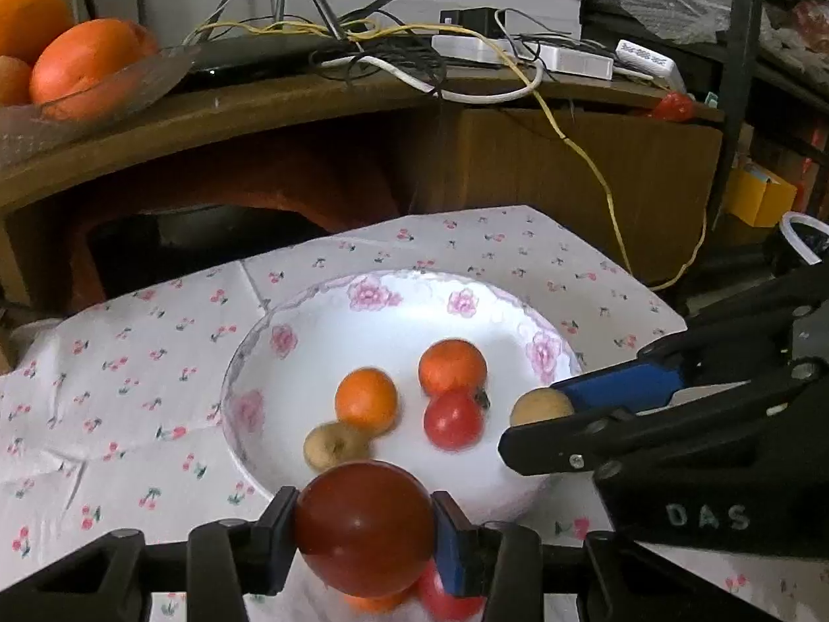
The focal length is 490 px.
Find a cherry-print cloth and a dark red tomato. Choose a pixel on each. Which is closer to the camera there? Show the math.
Cherry-print cloth: at (95, 403), depth: about 28.3 cm
Dark red tomato: at (360, 522), depth: about 12.6 cm
Compare the depths: 12.6 < 28.3
Closer to the camera: dark red tomato
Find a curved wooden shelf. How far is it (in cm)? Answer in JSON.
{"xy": [241, 120], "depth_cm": 31.0}
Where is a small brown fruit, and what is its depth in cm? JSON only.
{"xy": [536, 403], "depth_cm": 17.0}
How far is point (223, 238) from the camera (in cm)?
44.7
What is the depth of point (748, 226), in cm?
79.9
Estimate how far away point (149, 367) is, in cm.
30.4
